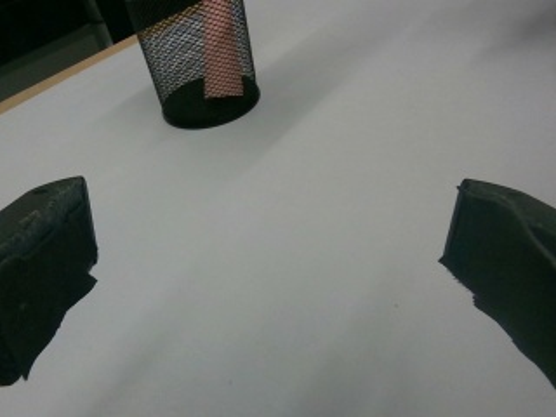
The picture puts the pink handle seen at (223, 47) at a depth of 26.1 cm.
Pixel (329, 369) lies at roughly 14.4 cm from the camera.
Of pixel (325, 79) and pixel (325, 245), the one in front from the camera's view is pixel (325, 245).
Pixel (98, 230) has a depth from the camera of 21.7 cm.
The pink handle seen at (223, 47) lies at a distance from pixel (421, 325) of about 21.3 cm.
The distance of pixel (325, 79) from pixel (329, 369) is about 24.9 cm.
